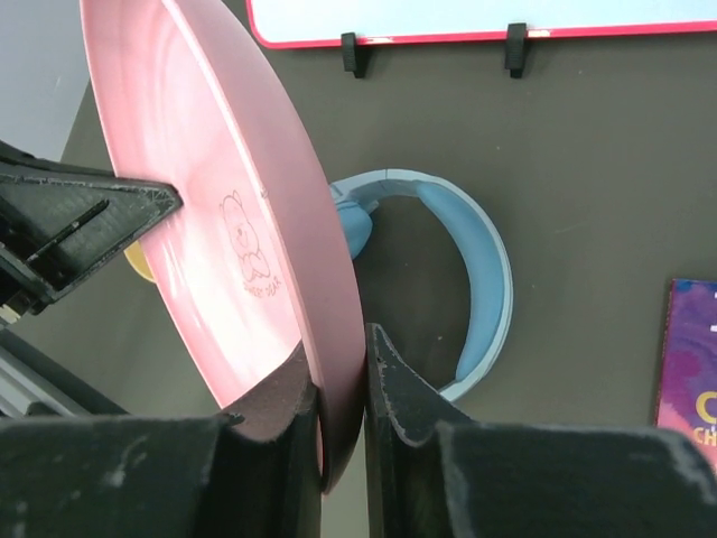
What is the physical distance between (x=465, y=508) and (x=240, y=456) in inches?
0.84

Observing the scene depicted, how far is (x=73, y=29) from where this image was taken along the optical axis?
0.643 meters

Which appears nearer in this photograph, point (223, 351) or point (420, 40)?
point (223, 351)

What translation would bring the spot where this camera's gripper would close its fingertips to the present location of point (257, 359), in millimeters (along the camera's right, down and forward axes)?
(-44, 21, 60)

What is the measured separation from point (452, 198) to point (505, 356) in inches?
4.78

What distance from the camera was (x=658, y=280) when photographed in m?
0.286

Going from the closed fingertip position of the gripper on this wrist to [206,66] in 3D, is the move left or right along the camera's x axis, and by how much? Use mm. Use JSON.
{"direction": "left", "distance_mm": 24}

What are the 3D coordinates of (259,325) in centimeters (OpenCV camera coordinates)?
(-4.5, 2.4, 20.0)

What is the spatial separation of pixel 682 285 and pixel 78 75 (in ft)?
2.642

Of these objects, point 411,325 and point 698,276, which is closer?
point 698,276

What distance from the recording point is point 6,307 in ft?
0.683

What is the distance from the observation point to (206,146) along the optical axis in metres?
0.178

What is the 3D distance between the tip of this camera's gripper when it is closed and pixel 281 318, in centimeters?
4.2

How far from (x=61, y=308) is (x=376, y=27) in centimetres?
50.8

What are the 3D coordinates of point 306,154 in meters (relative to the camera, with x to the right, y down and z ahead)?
(-0.011, -0.026, 0.095)

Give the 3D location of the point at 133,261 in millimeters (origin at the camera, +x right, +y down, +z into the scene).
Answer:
(-241, -12, 468)

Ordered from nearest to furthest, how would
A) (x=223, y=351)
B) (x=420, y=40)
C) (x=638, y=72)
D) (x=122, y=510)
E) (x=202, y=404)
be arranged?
(x=122, y=510)
(x=223, y=351)
(x=638, y=72)
(x=420, y=40)
(x=202, y=404)

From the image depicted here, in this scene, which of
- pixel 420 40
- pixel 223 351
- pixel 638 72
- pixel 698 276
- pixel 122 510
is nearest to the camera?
pixel 122 510

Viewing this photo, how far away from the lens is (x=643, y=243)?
0.964 ft

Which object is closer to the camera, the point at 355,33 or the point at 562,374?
the point at 562,374

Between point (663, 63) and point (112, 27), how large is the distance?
34.3cm

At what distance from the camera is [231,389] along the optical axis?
22.1 cm

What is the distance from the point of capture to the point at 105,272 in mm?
531

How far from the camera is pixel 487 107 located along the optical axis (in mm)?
356

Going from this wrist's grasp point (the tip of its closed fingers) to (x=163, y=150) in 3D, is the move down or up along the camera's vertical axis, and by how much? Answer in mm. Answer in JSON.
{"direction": "up", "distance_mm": 79}

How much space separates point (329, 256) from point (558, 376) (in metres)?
0.264

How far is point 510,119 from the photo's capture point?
347mm
